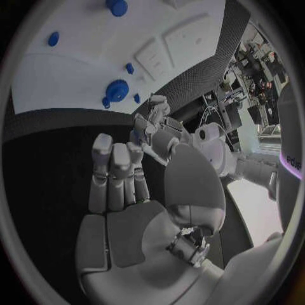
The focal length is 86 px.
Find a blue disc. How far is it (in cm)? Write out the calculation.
Location: (117, 91)
Endpoints: (117, 80), (117, 102)
Span in pixels = 102 - 80 = 22 px
True span: about 4.7 cm
Distance = focal length * true span / span in pixels = 86 * 4.7 / 22 = 18.4 cm
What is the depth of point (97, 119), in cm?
27.4
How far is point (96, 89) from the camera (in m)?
0.157
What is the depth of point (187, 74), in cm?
25.9
